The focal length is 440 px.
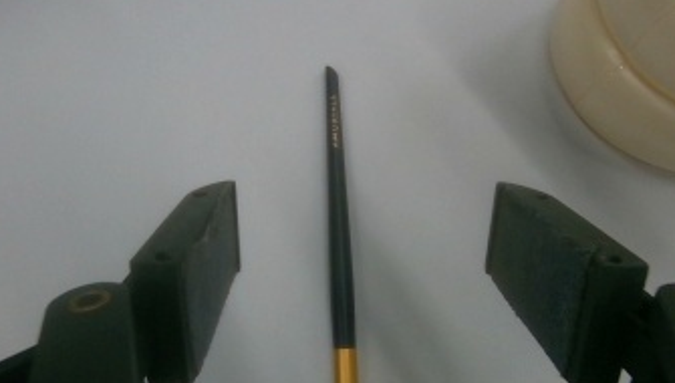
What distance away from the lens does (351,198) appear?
6.45 inches

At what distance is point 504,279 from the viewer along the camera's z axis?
97mm

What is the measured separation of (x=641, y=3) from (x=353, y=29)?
103 millimetres

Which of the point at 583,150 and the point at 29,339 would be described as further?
the point at 583,150

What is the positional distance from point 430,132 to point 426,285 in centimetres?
6.0

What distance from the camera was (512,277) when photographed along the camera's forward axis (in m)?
0.094

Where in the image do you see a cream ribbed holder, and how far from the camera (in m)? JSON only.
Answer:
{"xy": [663, 61], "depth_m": 0.132}

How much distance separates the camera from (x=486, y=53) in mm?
188

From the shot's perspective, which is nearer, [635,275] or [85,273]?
[635,275]

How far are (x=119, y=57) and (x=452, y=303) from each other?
16.6 centimetres

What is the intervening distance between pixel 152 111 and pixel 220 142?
3.2 cm

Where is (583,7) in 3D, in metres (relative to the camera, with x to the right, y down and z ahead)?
(0.087, -0.066, 0.156)

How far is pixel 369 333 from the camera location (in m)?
0.148

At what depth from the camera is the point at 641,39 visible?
5.26 inches

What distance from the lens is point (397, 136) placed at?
0.569 ft

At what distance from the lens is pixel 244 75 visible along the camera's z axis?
0.592 feet

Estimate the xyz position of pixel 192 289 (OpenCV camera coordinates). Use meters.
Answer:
(-0.024, 0.016, 0.071)

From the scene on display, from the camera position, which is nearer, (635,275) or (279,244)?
(635,275)
